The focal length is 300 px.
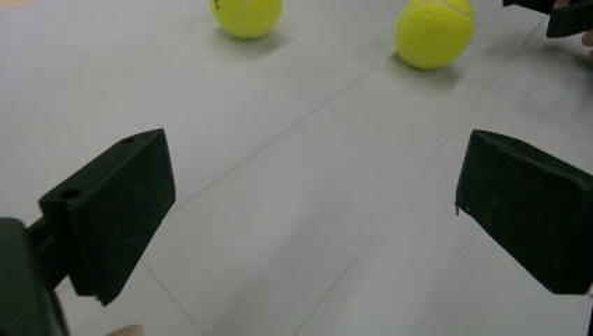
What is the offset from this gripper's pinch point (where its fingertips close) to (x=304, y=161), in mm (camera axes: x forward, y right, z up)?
(98, 1, 0)

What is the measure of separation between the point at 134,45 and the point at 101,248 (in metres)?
0.27

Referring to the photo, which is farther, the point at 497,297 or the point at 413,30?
the point at 413,30

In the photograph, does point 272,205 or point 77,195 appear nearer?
point 77,195

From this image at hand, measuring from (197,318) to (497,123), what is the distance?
265mm

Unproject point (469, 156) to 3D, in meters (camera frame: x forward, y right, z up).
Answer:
(0.085, 0.049, 0.003)

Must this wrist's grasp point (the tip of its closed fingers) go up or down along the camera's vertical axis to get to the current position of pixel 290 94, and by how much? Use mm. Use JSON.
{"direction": "up", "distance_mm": 56}

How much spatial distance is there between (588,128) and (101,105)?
15.65 inches

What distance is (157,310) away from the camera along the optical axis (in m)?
0.14

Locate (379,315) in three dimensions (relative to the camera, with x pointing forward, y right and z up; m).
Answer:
(0.147, 0.040, -0.072)

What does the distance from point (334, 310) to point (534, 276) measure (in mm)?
97

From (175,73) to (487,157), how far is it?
9.51 inches

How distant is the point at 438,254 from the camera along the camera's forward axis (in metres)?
0.17

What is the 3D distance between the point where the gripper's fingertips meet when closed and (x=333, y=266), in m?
0.08

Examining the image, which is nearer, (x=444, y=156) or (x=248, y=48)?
(x=444, y=156)

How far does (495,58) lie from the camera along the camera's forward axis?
32.8cm

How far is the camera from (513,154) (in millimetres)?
72

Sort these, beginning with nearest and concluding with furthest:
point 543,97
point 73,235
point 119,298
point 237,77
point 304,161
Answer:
1. point 73,235
2. point 119,298
3. point 304,161
4. point 237,77
5. point 543,97

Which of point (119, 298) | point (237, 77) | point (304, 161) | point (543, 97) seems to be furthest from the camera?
point (543, 97)

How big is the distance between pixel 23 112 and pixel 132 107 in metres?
0.07

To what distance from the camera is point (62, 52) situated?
254 millimetres

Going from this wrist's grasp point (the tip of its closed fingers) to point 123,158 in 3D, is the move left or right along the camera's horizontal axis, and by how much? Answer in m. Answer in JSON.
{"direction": "left", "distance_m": 0.046}

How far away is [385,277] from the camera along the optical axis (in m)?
0.16

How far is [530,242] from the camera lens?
6.8 centimetres

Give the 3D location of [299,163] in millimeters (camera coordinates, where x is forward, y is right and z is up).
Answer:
(204, 2, 3)

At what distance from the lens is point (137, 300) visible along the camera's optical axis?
0.14 m

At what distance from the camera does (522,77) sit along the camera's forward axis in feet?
1.00
